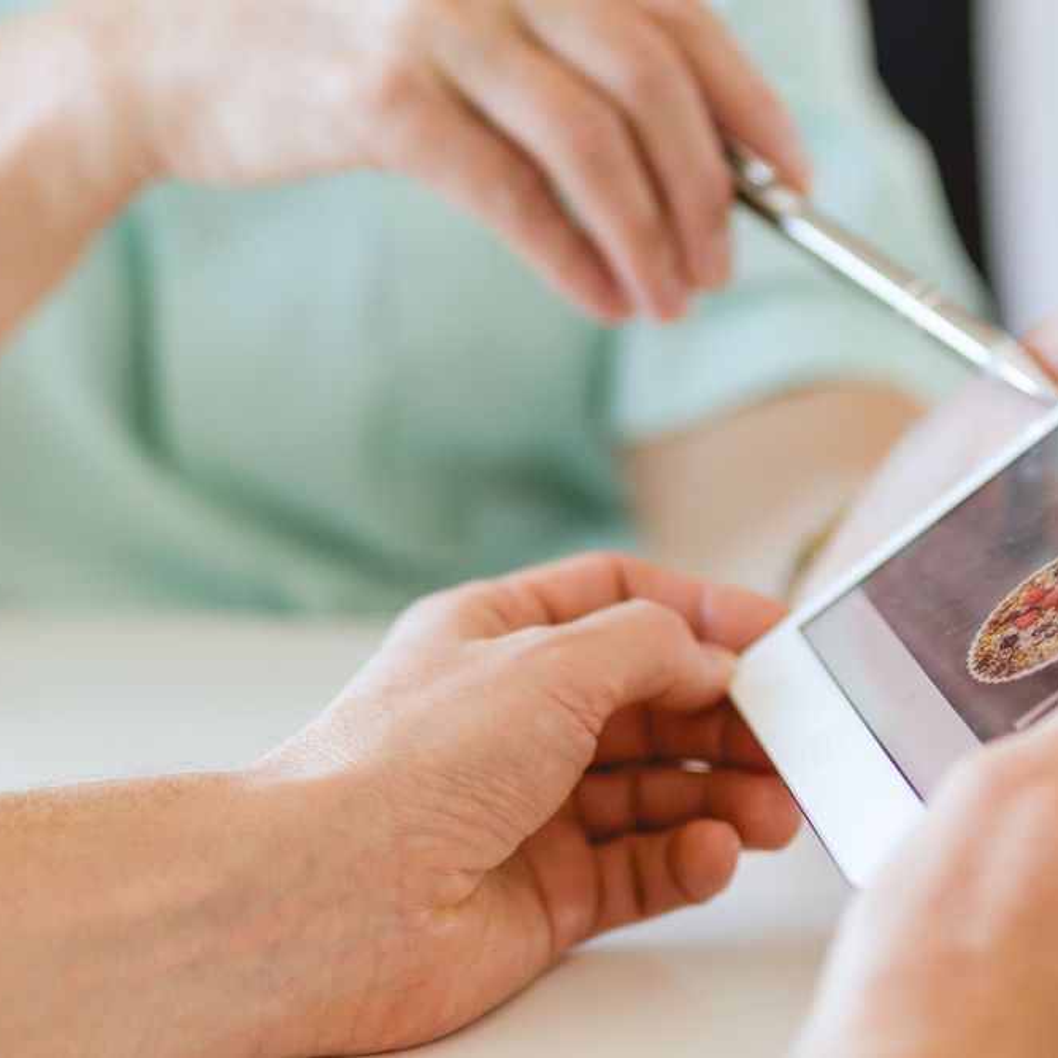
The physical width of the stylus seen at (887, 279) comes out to 0.9 cm.
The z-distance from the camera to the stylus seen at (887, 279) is 56.7 cm.
